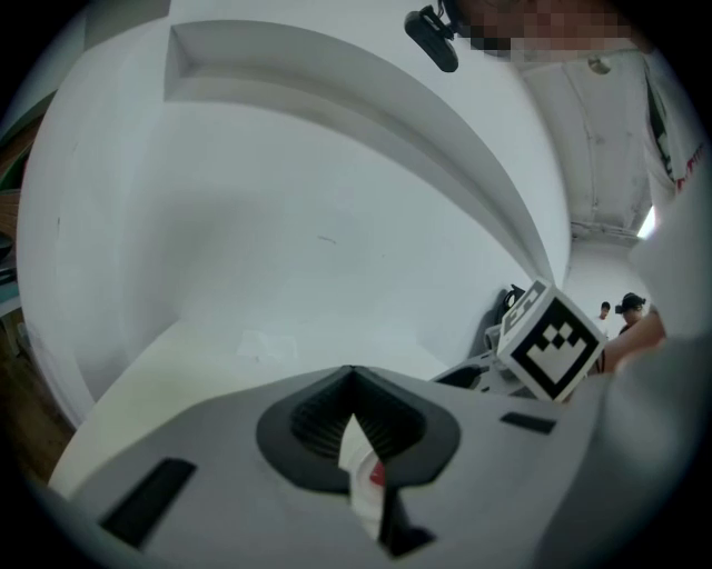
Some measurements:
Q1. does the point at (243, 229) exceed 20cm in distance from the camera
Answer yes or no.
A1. yes

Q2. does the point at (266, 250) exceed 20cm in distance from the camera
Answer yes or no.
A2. yes

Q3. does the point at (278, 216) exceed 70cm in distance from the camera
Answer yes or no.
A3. no

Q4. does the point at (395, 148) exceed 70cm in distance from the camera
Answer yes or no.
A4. no

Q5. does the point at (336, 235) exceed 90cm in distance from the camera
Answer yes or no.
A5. no

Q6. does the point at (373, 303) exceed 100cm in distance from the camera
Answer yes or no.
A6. no

